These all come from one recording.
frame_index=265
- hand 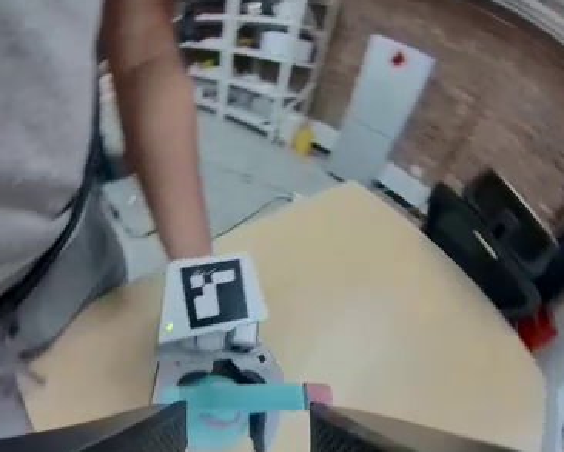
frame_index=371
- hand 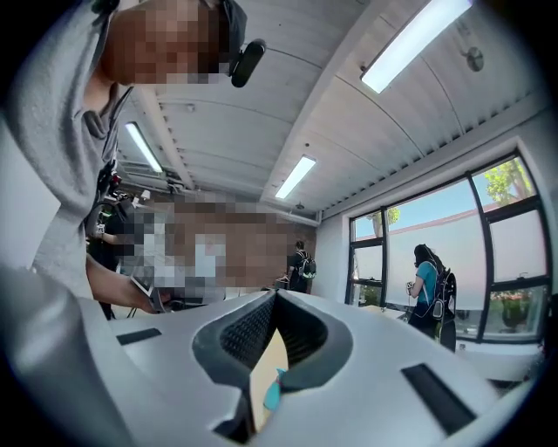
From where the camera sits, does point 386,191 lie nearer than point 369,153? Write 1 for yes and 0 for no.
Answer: 0
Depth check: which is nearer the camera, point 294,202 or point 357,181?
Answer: point 357,181
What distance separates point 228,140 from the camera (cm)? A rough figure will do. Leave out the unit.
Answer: 155
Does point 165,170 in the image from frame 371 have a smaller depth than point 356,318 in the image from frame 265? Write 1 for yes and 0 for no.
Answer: 0
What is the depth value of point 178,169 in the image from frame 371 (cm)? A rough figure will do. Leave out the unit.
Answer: 202
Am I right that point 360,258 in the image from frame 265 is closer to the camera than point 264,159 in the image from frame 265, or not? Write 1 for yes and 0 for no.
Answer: 1
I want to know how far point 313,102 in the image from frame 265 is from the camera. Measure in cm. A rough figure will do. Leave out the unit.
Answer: 275
